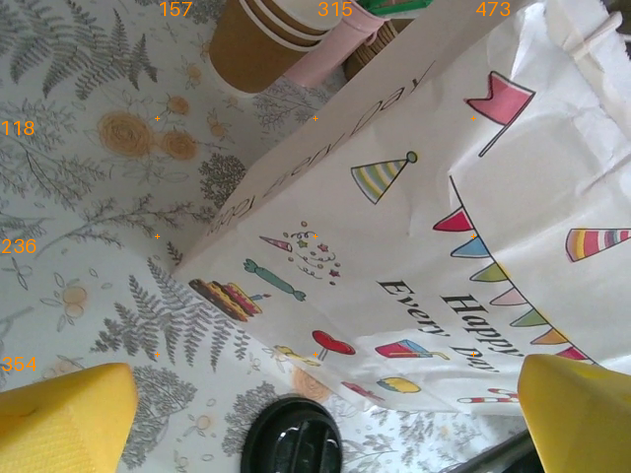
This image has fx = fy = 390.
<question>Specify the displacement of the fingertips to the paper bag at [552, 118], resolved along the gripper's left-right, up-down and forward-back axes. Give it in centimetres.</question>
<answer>right: 7 centimetres, then up: 5 centimetres, then forward: 4 centimetres</answer>
